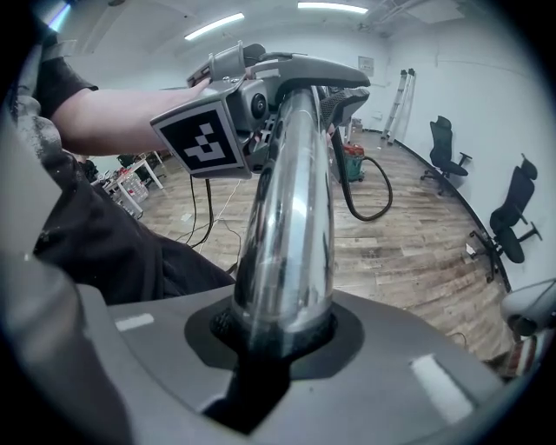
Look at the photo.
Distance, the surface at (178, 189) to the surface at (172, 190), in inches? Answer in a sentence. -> The distance separating the surface at (178, 189) and the surface at (172, 190) is roughly 6.3 inches.
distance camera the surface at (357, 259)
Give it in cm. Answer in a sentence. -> The surface at (357, 259) sits 88.9 centimeters from the camera.
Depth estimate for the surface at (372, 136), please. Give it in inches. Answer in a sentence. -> The surface at (372, 136) lies at roughly 110.3 inches from the camera.
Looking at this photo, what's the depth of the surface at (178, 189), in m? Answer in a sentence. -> The distance from the camera to the surface at (178, 189) is 2.126 meters.
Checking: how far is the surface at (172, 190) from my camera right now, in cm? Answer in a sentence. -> In this image, the depth of the surface at (172, 190) is roughly 213.0 centimeters.
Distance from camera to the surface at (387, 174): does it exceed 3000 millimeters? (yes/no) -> No.
